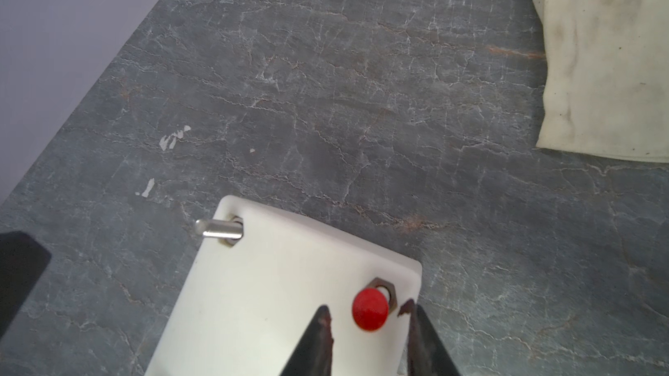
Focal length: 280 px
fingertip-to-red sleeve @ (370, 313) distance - 0.3 centimetres.
